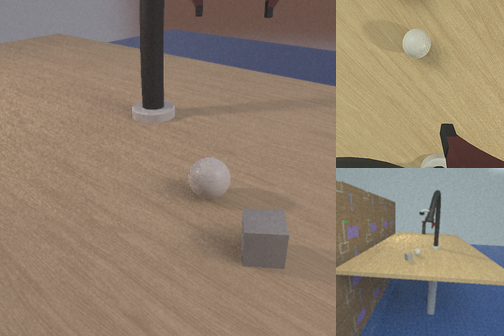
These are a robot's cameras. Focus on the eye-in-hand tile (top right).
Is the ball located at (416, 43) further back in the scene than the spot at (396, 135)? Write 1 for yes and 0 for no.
0

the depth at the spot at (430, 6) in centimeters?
29.2

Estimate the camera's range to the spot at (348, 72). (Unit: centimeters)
30.6

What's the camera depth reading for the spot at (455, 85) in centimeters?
34.0

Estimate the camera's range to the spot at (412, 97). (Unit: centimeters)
33.6

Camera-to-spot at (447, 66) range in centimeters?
32.7

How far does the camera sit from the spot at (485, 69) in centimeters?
33.8

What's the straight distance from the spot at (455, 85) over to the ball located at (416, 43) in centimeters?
14.7

